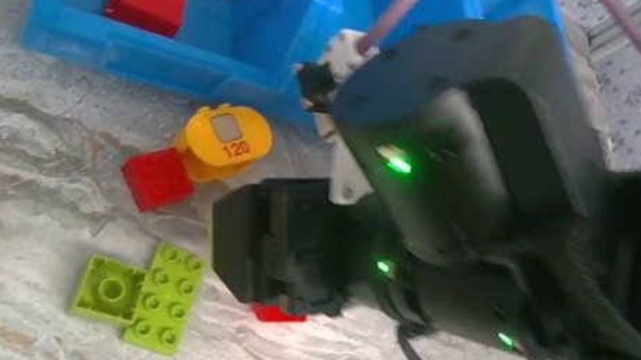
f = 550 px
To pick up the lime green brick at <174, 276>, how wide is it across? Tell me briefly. The lime green brick at <174, 276>: about 30 millimetres.
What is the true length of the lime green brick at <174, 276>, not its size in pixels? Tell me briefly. It's about 63 millimetres long.
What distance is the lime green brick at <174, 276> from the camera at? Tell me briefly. 340 millimetres from the camera.
